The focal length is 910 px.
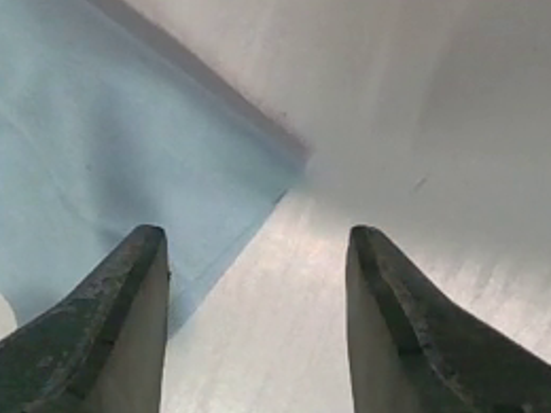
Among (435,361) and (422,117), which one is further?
(422,117)

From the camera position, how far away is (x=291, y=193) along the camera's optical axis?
0.566 feet

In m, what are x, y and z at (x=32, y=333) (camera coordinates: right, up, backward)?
(-0.026, -0.014, -0.099)

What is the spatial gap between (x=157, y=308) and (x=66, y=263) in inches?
2.72

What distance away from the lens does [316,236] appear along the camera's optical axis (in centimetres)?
17.4

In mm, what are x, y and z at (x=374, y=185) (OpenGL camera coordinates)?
(18, 4, -168)

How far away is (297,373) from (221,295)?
0.87 inches

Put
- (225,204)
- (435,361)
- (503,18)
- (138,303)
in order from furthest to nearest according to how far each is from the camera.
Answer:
1. (225,204)
2. (503,18)
3. (138,303)
4. (435,361)

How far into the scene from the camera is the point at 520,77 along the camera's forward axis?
154mm

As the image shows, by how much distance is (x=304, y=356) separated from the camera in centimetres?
18.5

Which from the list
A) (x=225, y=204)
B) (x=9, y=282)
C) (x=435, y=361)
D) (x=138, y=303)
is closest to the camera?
(x=435, y=361)

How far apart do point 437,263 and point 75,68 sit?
0.078 m

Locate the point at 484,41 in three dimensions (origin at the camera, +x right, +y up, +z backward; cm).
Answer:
(3.5, 2.8, -15.3)

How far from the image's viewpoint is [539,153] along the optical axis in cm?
15.8

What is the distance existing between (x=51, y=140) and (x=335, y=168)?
0.189 feet

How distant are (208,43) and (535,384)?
100 mm

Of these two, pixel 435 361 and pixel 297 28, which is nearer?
pixel 435 361

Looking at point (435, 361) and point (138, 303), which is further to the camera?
point (138, 303)

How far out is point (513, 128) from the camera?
157mm

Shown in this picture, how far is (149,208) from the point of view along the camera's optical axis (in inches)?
7.12

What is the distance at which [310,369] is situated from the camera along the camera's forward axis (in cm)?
18.5

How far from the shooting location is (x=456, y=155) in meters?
0.162

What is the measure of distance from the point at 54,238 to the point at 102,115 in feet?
0.101
